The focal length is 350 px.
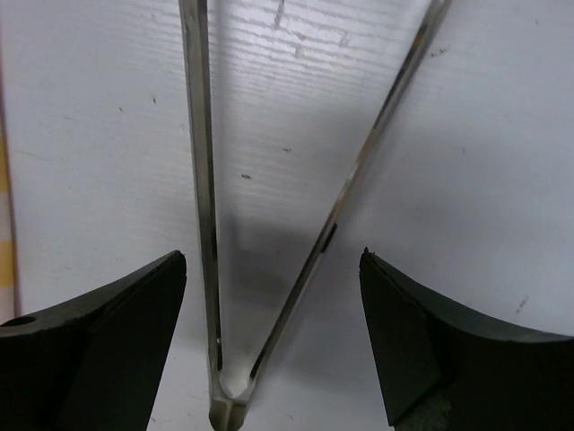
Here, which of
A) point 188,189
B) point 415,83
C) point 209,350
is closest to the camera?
point 415,83

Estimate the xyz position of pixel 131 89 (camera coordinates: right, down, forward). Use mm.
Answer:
(-67, -57, 151)

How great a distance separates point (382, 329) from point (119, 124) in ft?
0.45

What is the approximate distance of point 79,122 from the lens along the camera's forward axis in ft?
0.52

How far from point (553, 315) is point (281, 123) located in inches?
6.12

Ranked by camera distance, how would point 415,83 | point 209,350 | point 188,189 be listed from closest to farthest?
point 415,83
point 188,189
point 209,350

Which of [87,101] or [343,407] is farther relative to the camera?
[343,407]

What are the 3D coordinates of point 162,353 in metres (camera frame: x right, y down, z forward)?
(-0.044, 0.047, 0.123)

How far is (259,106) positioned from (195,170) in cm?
4.1

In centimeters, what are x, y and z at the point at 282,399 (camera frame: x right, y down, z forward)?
(-0.2, 9.9, 19.5)

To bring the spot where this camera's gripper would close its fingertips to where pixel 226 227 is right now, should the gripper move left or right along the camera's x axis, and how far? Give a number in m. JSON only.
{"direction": "left", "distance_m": 0.022}

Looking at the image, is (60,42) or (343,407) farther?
(343,407)

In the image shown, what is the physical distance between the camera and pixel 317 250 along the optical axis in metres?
0.17

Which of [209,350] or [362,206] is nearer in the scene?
[362,206]

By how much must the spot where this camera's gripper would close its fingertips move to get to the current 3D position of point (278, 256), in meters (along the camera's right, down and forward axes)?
(0.002, 0.000, 0.019)

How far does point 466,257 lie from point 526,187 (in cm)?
3.8

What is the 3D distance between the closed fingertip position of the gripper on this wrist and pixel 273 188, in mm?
32

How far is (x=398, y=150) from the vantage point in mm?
148

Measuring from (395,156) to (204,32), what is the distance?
0.09 m

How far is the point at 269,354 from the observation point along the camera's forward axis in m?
0.19

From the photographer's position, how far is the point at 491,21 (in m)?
0.13

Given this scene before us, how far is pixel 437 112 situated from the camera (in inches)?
5.58

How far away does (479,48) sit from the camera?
0.438 feet

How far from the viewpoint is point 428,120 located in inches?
5.63

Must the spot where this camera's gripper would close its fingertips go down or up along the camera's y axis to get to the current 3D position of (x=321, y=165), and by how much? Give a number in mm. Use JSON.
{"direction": "up", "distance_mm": 41}

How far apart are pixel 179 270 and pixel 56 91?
0.322 ft

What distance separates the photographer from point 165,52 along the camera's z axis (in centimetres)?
14.5
